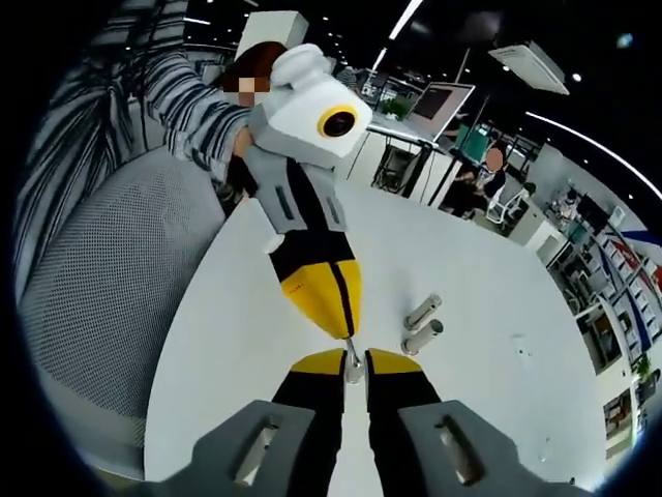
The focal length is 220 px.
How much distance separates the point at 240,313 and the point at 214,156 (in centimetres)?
18.0

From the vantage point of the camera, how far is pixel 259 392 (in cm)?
18.0

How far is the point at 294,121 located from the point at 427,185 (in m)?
2.15

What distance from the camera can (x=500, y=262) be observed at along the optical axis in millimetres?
547

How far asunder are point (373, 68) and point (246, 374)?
498.7cm

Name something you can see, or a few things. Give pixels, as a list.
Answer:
- thin cotter pin (350,348)

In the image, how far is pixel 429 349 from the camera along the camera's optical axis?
27.7 centimetres

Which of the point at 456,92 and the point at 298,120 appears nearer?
the point at 298,120

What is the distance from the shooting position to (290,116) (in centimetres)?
11.0

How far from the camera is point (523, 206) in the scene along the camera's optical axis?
8.663ft

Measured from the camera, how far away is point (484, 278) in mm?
456

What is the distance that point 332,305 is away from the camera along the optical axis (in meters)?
0.12

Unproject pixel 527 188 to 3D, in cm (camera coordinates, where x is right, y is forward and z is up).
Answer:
(350.3, 297.9, 123.7)

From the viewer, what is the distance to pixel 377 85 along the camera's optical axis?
11.463 feet

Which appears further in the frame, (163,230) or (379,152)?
(379,152)

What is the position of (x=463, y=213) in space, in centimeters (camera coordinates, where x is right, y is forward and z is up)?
(137.7, 223.7, 45.7)

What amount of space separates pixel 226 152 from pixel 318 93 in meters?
0.09

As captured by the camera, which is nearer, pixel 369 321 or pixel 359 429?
pixel 359 429
